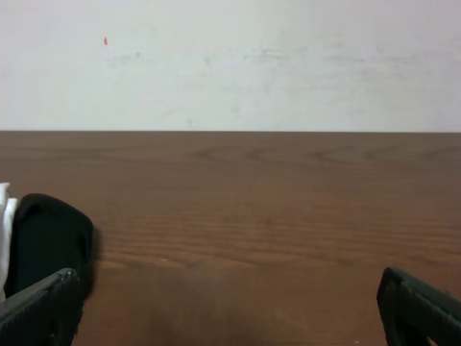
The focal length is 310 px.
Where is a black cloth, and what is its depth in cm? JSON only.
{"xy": [51, 246], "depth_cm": 28.4}
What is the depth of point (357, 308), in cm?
28.2
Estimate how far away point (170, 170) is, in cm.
48.8
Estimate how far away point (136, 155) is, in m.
0.532
